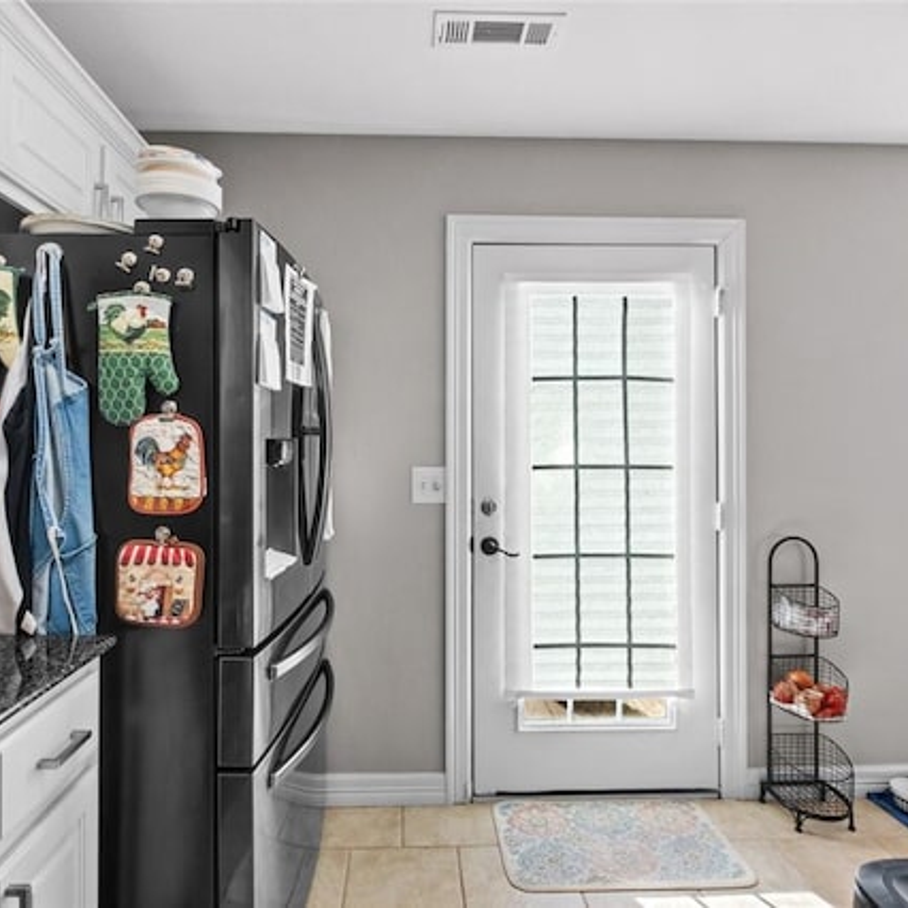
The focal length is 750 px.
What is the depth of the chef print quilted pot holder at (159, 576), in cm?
161.8
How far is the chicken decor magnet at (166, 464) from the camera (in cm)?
162.5
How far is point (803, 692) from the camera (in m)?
2.633
